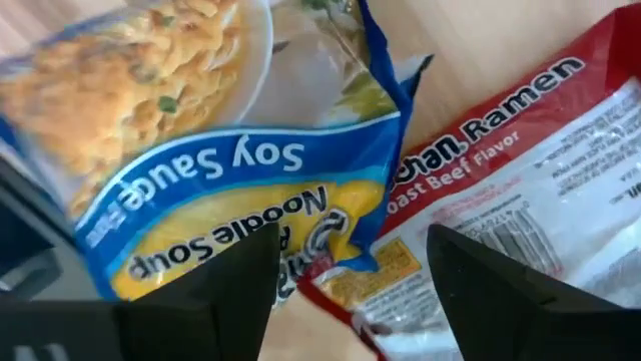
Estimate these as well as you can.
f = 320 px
**Looking at the picture, are the fingertips to the right or to the left of the red roast beef packet at (x=521, y=191)?
1. right
2. left**
2.

**in the photo, which way should the gripper shift sideways to get out of the way of the yellow-and-blue soy sauce packet at (x=221, y=171)?
1. left
2. right**
2.

**what vertical direction in the picture gets the gripper away from the red roast beef packet at (x=521, y=191), down or up?
1. down
2. up**
1.

